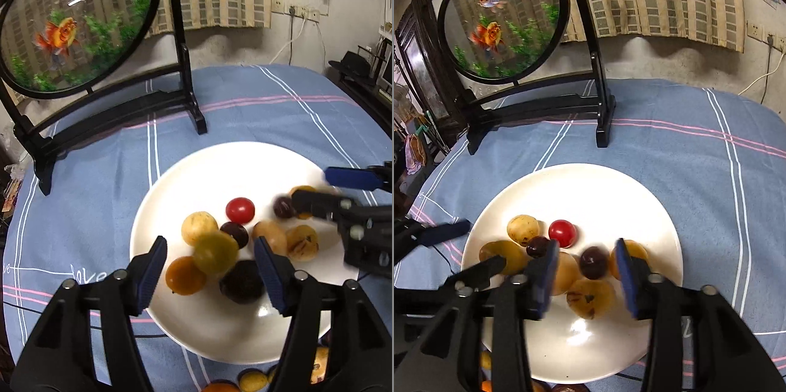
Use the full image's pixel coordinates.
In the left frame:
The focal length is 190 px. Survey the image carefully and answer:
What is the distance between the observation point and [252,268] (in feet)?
0.511

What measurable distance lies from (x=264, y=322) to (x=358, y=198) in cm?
21.5

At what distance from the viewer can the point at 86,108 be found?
1.346 feet

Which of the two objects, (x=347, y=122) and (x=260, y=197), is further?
(x=347, y=122)

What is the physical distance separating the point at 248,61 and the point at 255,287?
1.062m

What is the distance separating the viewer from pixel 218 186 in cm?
22.9

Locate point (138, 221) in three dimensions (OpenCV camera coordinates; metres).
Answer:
(-0.062, 0.028, 0.192)

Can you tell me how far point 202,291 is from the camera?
0.172 meters

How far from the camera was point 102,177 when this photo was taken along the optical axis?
0.273m

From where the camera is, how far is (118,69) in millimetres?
713

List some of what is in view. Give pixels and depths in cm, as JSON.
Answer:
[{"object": "blurred yellow-green fruit", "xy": [214, 253], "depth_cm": 13.6}, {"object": "orange fruit", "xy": [184, 276], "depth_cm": 15.4}, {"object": "dark plum", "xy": [241, 286], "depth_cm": 15.0}, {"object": "black stand", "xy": [113, 111], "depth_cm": 29.3}, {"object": "white plate", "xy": [210, 168], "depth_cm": 23.2}]

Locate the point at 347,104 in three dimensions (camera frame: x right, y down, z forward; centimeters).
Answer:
(36.5, -22.3, 29.4)

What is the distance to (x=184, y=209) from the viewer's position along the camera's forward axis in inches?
8.58

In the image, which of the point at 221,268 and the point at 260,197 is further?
the point at 260,197

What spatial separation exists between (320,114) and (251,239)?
0.965 ft

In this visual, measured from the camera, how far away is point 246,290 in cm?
14.8

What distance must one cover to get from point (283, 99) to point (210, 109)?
0.154 meters

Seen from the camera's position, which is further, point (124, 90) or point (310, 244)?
point (124, 90)
